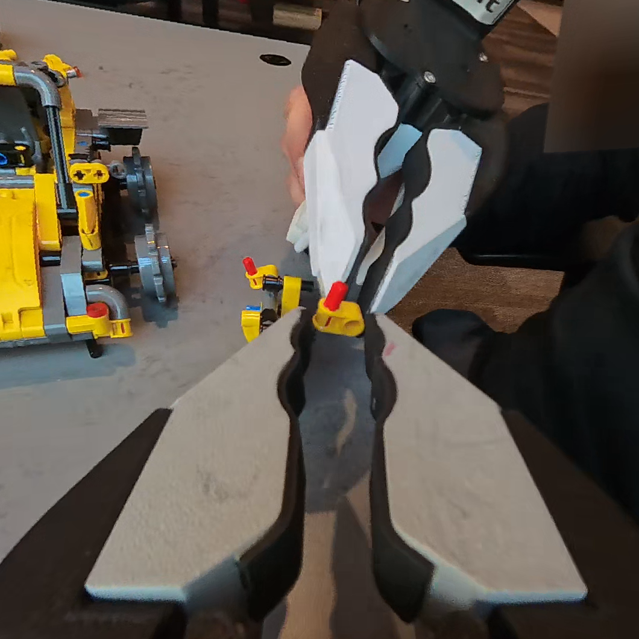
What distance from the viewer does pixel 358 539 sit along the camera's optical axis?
18.0 cm

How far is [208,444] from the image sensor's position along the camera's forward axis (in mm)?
86

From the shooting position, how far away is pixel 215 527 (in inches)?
2.76

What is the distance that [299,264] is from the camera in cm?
30.7

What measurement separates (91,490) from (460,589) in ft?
0.191

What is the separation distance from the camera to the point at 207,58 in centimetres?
54.3

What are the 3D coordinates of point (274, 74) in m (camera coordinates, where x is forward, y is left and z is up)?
(0.542, 0.046, 0.254)

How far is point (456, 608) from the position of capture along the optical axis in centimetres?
6.1

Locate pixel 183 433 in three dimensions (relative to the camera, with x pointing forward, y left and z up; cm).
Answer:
(8.9, 2.5, -2.2)

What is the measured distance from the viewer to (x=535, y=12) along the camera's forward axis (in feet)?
15.931

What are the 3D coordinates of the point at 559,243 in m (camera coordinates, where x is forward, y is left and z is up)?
(0.402, -0.200, 0.061)

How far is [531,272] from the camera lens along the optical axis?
1.558m

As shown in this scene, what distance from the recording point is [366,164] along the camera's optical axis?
17.4cm
